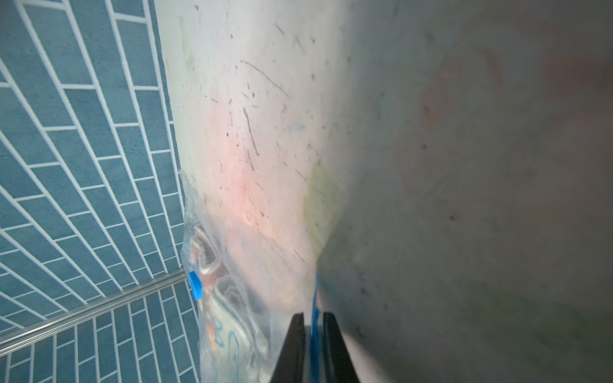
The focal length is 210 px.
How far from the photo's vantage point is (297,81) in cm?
8.3

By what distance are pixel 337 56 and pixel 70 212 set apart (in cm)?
63.6

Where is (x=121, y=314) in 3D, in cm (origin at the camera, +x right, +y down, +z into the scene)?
(-57.8, 33.2, 66.1)

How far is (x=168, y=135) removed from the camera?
1.457ft

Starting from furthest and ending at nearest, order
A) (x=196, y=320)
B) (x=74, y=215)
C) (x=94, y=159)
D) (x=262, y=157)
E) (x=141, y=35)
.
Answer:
(x=196, y=320), (x=74, y=215), (x=94, y=159), (x=141, y=35), (x=262, y=157)

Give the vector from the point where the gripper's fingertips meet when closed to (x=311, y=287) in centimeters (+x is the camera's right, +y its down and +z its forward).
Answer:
(0.0, -0.9, 1.4)

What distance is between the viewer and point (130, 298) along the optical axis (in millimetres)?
688

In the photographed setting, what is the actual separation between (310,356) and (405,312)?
1.59 inches

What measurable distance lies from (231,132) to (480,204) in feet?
0.491

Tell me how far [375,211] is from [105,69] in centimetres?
45.8

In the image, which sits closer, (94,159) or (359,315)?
(359,315)

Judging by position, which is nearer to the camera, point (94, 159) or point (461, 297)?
point (461, 297)

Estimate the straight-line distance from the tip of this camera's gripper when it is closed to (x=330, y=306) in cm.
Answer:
1.1

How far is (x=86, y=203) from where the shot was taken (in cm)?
44.9

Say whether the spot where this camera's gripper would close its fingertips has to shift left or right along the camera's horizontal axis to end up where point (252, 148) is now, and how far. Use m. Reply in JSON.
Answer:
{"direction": "left", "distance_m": 0.036}

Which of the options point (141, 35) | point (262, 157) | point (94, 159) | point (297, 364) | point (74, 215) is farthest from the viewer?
point (74, 215)

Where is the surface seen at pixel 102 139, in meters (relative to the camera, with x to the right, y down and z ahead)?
(-0.372, -0.098, 0.386)

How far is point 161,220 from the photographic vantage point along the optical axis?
23.60 inches

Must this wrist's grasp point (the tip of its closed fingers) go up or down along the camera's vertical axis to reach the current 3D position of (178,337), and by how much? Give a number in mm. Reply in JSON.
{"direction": "down", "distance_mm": 356}

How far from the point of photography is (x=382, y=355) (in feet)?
0.256

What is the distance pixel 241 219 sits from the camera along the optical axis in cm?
17.4

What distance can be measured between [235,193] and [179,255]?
2.418 ft

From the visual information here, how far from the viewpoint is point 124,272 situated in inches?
25.98

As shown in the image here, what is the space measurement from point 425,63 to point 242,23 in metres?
0.102

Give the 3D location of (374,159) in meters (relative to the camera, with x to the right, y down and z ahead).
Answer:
(0.019, -0.011, 0.063)

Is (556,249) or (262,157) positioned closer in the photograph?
(556,249)

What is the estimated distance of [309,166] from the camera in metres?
0.089
